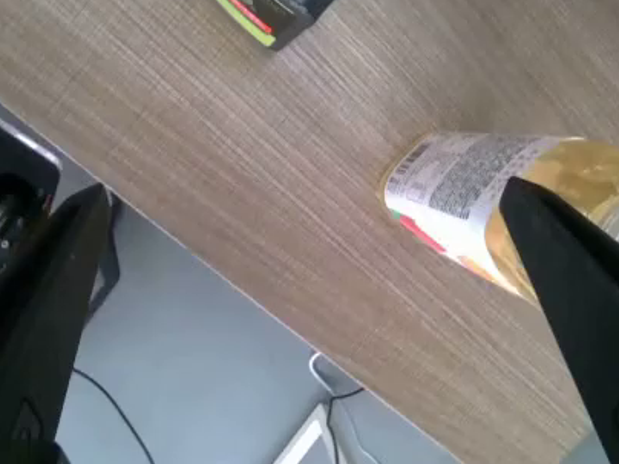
Query: I want to know how far the spot at pixel (389,455) is from the camera. Use meters.
Result: About 1.249 m
Query: Depth check: which is nearer the camera, the spot at pixel (415,141) or the spot at pixel (245,385)?
Result: The spot at pixel (415,141)
Query: Please tell me the depth of the spot at pixel (543,118) as seen from the camera. Use meters.
Result: About 0.339 m
Query: Estimate how far from the lens the spot at pixel (386,179) is. Use meters.
Result: About 0.318 m
Query: Along the viewing direction, how far away is the spot at pixel (104,34) (meters)?
Result: About 0.266 m
